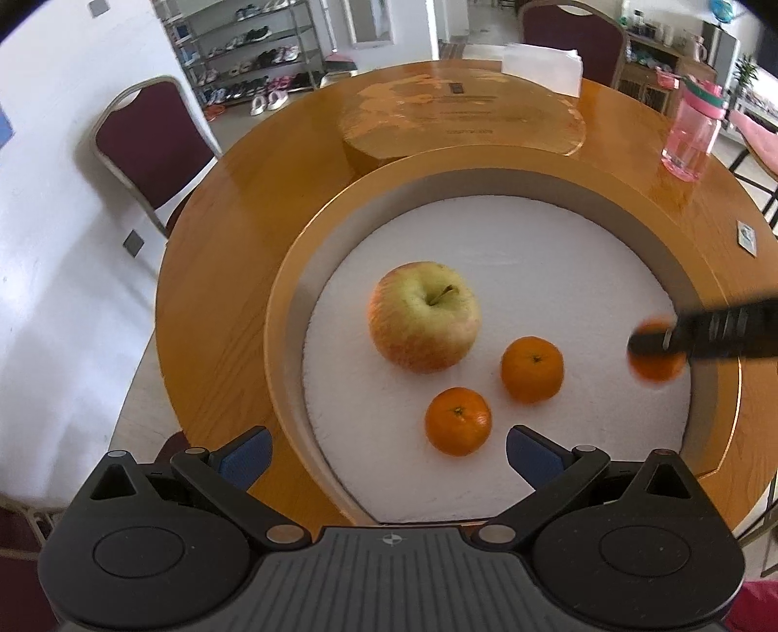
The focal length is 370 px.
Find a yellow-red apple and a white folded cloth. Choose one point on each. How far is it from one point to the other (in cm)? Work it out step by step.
Yellow-red apple: at (424, 316), depth: about 22.6 cm
White folded cloth: at (542, 63), depth: about 49.4 cm
Offset in the image plane: about 57.3 cm
Depth offset = 49.4 - 22.6 = 26.8 cm
Straight-line distance = sqrt(offset in the image plane^2 + depth offset^2) = sqrt(57.3^2 + 26.8^2) = 63.3 cm
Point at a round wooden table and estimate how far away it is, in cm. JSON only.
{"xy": [229, 204], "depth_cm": 45.7}
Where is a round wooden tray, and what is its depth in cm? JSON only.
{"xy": [282, 311], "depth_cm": 26.5}
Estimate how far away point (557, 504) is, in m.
0.069
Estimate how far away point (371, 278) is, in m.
0.324
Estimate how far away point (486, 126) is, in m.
0.394
